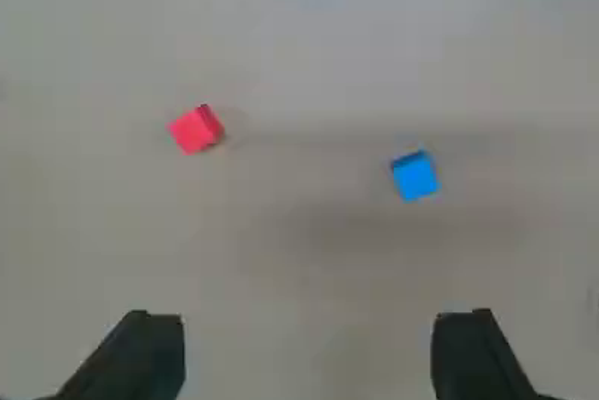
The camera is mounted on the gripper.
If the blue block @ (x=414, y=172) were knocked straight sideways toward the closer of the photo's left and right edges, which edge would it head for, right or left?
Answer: right
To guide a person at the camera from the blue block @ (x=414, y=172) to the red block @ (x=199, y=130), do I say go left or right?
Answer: left
